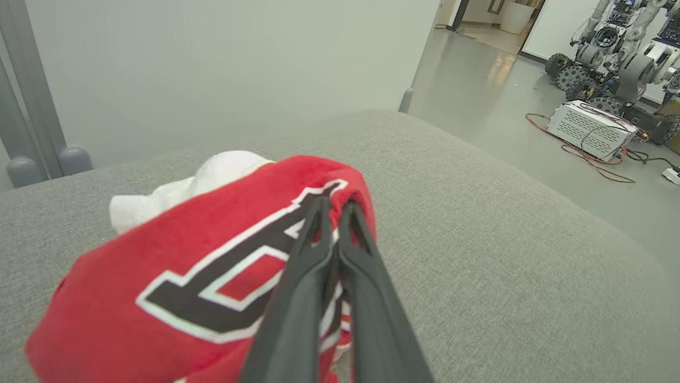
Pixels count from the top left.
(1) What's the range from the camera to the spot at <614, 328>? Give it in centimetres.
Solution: 28.2 cm
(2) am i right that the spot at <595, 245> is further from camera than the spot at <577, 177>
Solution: no
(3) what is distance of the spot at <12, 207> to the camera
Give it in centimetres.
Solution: 22.7 cm
